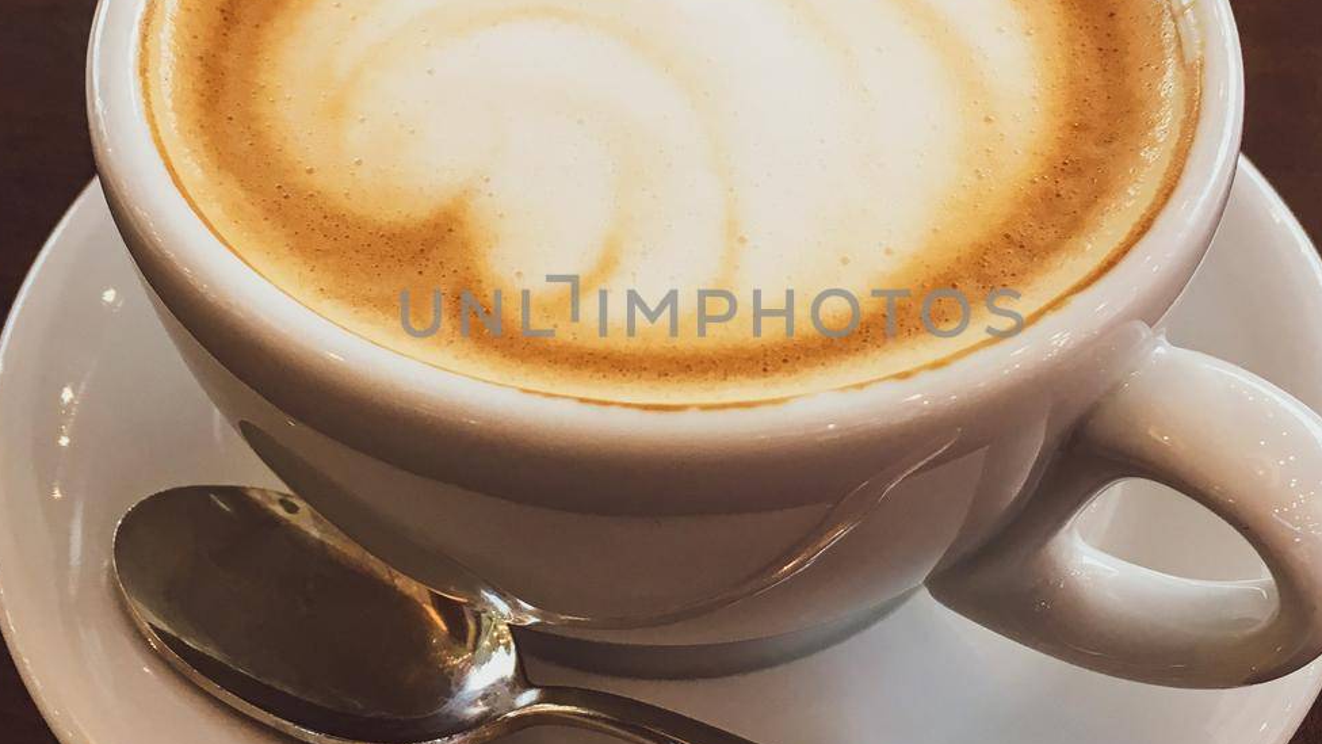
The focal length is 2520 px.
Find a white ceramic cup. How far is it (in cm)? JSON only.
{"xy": [807, 458], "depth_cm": 22.0}
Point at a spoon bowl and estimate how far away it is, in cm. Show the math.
Pixel: (309, 626)
Edge pixels: (118, 534), (504, 717)
Apparent size = √((504 - 118)² + (717 - 534)²) = 427 px
Real size ≈ 4.3 cm
Distance = focal length · real size / apparent size = 2520 · 4.3 / 427 = 25.4 cm
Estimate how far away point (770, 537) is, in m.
0.23
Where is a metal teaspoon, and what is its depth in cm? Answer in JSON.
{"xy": [472, 693], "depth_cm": 24.9}
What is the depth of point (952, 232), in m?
0.24
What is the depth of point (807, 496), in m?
0.22
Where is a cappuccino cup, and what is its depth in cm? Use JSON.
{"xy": [713, 190], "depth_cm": 24.7}
